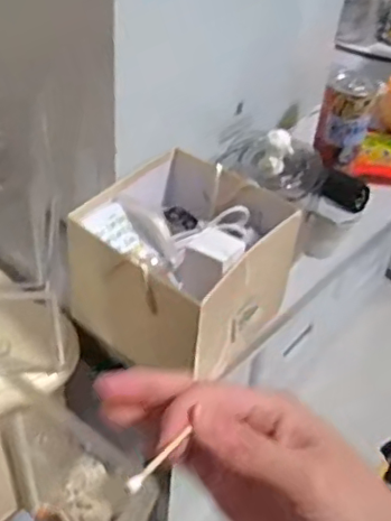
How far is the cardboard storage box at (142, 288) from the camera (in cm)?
54.7
